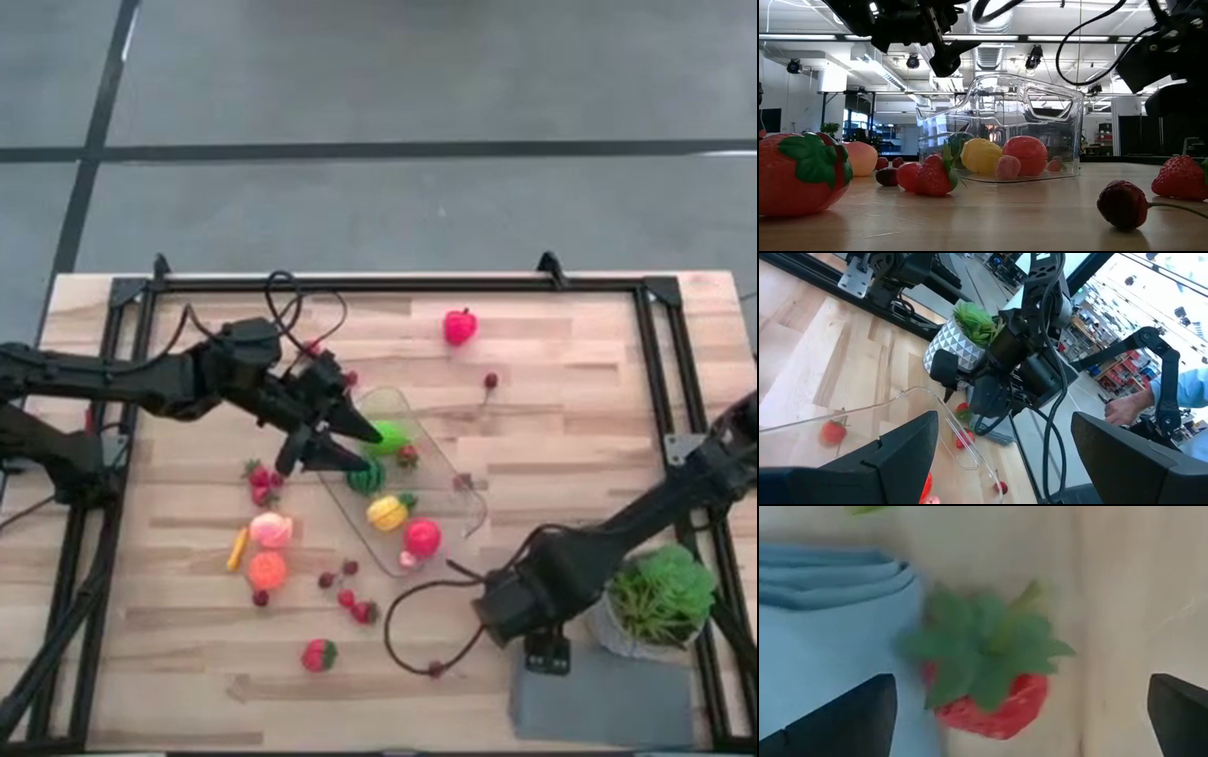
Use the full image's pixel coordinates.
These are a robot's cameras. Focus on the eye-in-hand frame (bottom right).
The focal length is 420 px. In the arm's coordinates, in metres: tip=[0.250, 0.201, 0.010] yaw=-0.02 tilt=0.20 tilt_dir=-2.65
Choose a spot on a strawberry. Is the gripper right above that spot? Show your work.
Strawberry: pixel (987, 680)
Where the gripper would land: (1036, 690)
Gap right in the image ≈ -0.011 m
Gap up in the image ≈ 0.007 m
Image right, in the arm's axes = (cos(yaw), sin(yaw)) = (cos(-0.02), sin(-0.02)) = (1.000, -0.020)
Image up, in the arm's axes = (-sin(yaw), cos(yaw)) = (0.020, 1.000)
Move = gap right × image right + gap up × image up = -0.011 × (1.000, -0.020) + 0.007 × (0.020, 1.000) = (-0.011, 0.007) m
Target = tip + move = (0.250, 0.201) + (-0.011, 0.007) = (0.239, 0.208) m
Distance to move = √((-0.011)² + 0.007²) = 0.013 m
Lined up (within 0.02 m)? 0.013 < 0.02, so yes
